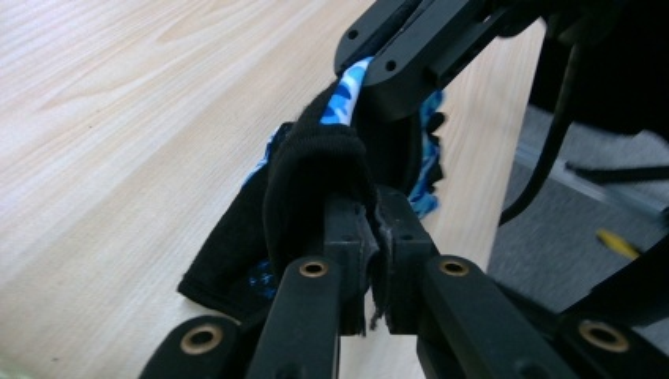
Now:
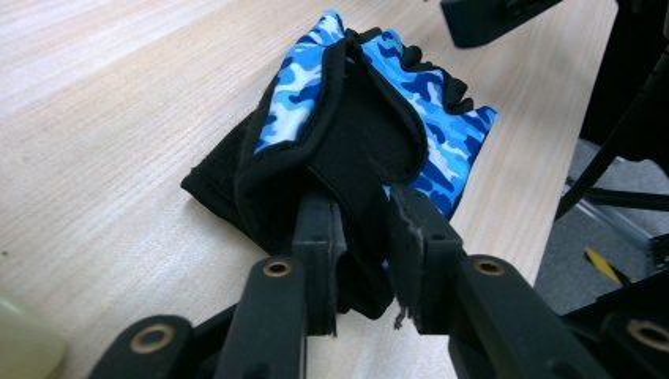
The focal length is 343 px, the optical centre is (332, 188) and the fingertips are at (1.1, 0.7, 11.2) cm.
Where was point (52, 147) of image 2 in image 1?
[78, 269]
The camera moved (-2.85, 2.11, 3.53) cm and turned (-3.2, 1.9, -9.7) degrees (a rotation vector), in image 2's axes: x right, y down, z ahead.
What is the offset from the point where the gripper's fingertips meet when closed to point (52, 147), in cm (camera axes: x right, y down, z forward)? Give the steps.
In image 1: (78, 269)
Lens distortion: small
Without the rotation = (78, 269) rotated by (3.2, -1.9, 9.7) degrees = (53, 205)
Parallax in y = 205 - 147 = 58 px
Pixels from centre = 205 - 188 = 17 px
Depth = (focal length * move down - pixels from centre * move ahead) / parallax = (343 * 2.11 - 17 * 3.53) / 58 = (723.73 - 60.01) / 58 = 663.72 / 58 = 11.4 cm
Right of the camera = (x - centre x) * depth / focal length = (52 - 332) * 11.4 / 343 = -9.3 cm
Down from the camera = (y - centre y) * depth / focal length = (147 - 188) * 11.4 / 343 = -1.4 cm
From the fingertips = (right, down, depth) - fingertips = (-9.3, -1.4, 11.4) - (1.1, 0.7, 11.2) = (-10.4, -2.1, 0.2) cm
Would closing now pinch that exact spot? no
